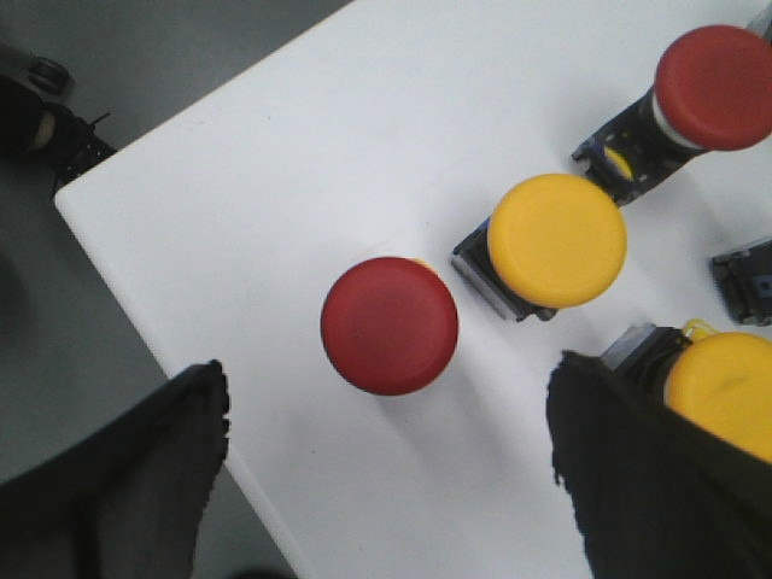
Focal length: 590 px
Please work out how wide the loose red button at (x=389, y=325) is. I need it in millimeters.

Something like 38 millimeters.

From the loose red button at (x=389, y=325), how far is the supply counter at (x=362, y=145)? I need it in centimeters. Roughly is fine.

About 11 centimeters apart.

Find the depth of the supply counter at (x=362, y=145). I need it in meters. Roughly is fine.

Its depth is about 0.25 meters.

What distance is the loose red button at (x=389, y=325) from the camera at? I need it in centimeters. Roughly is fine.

Estimated at 16 centimeters.

